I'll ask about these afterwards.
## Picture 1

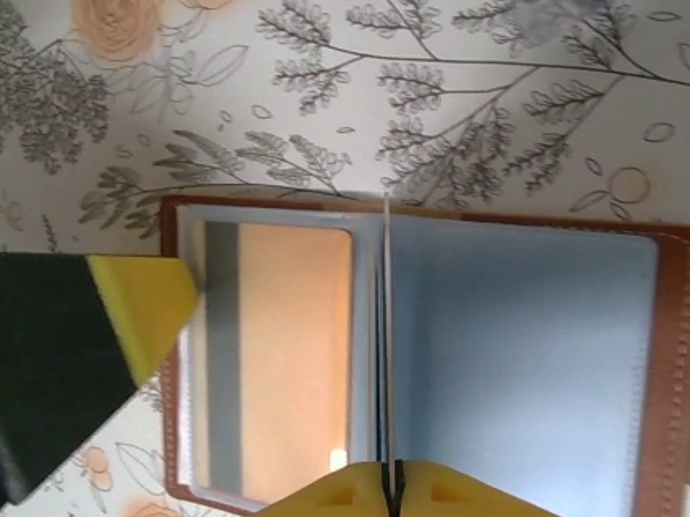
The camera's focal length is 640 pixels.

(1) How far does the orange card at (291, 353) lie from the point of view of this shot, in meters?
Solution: Around 0.185 m.
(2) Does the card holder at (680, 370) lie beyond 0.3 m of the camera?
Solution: No.
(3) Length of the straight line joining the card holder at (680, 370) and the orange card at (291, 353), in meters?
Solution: Around 0.103 m.
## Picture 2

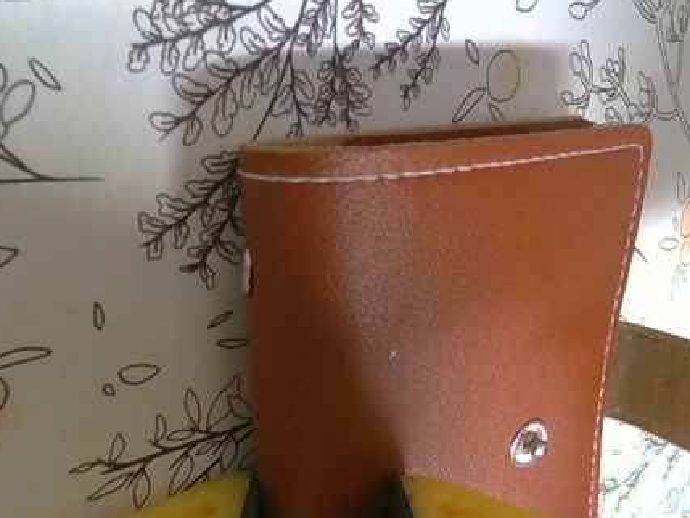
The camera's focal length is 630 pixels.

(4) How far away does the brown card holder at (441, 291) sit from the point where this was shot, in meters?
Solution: Around 0.084 m.
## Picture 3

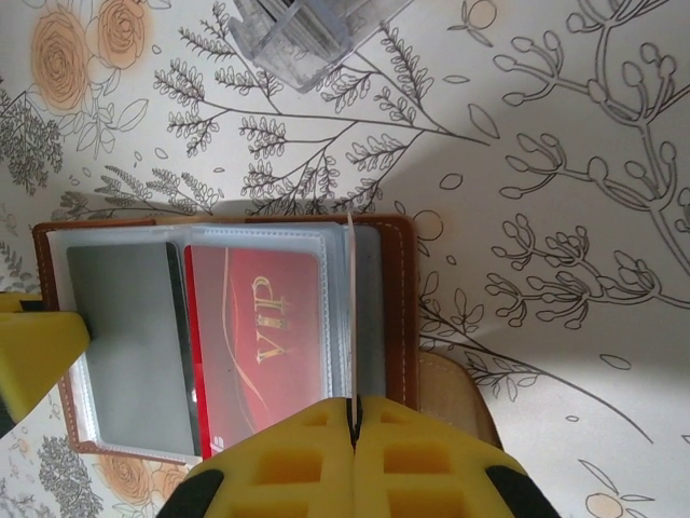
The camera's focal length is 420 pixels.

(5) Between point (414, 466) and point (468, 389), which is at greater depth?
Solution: Point (468, 389).
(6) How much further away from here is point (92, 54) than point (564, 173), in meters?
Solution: Around 0.065 m.
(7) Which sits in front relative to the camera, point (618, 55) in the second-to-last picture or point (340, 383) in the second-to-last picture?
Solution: Point (340, 383) in the second-to-last picture.
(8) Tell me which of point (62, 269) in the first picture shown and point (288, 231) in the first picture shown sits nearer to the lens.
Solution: Point (62, 269) in the first picture shown.
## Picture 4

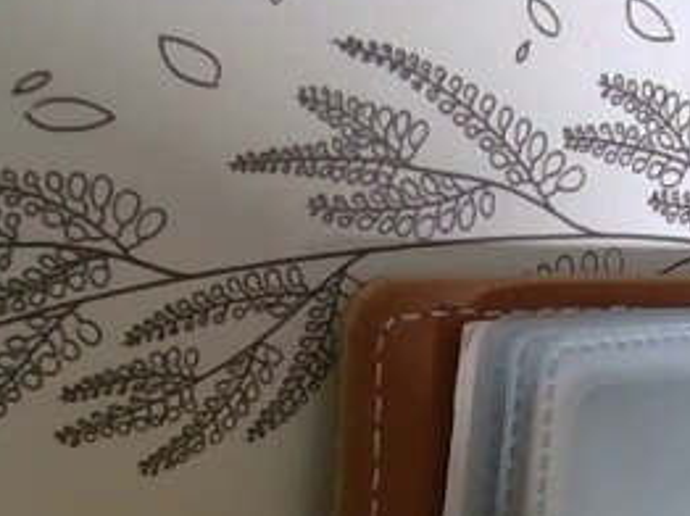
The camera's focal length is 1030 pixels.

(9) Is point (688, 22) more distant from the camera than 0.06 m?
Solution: Yes.
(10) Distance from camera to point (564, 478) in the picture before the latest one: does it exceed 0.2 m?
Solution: No.
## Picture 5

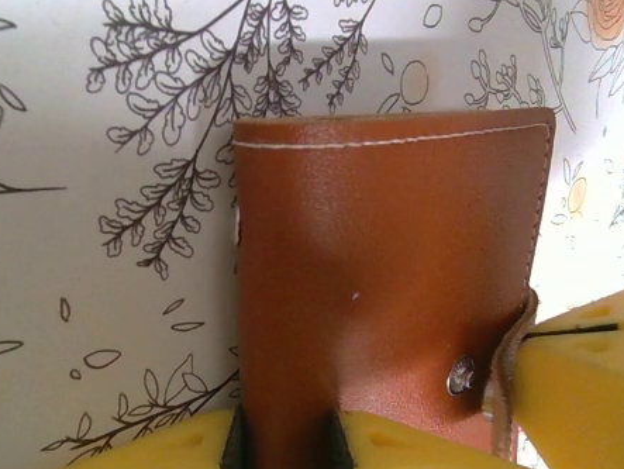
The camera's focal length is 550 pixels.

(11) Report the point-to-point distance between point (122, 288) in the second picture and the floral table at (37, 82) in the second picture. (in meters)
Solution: Around 0.025 m.
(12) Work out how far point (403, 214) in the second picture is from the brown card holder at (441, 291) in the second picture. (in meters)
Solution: Around 0.013 m.
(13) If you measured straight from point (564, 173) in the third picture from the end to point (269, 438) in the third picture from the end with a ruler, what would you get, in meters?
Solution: Around 0.090 m.
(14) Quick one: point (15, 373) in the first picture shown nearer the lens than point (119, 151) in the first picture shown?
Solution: Yes.
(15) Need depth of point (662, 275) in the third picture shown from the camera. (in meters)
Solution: Around 0.098 m.
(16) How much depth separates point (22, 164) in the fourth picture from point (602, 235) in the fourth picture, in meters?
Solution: Around 0.025 m.
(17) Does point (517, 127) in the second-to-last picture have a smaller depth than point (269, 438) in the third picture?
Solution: No.
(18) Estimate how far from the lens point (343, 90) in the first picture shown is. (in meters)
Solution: Around 0.180 m.
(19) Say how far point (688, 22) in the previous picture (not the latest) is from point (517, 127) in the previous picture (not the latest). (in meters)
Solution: Around 0.024 m.
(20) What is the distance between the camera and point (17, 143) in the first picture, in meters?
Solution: Around 0.246 m.
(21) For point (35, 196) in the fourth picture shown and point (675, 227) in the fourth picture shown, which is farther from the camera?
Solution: Point (675, 227) in the fourth picture shown.
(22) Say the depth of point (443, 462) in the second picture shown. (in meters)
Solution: Around 0.094 m.
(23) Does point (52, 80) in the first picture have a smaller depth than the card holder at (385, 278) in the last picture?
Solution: No.
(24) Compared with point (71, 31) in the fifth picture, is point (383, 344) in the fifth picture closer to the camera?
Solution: No.
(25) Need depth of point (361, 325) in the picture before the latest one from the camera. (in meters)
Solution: Around 0.088 m.
